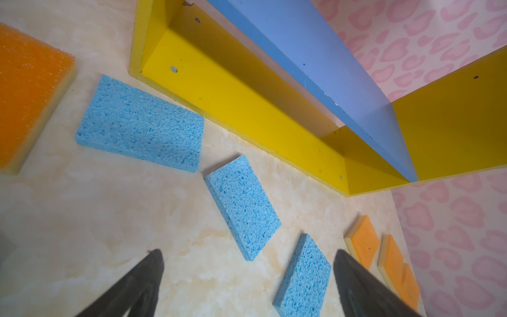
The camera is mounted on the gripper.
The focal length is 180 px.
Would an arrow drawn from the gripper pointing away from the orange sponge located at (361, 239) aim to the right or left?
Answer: Left
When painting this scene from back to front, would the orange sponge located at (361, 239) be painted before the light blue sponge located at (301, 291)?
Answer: Yes
